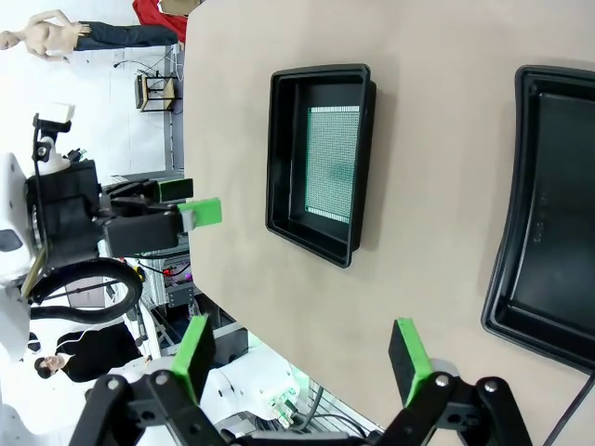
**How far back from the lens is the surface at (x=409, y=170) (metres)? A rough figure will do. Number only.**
0.28

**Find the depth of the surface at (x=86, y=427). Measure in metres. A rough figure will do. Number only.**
0.07

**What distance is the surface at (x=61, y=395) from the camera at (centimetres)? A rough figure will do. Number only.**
252

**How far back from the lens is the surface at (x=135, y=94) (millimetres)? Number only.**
2741

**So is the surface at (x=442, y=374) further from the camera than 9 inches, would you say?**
No

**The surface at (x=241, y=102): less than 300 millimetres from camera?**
No

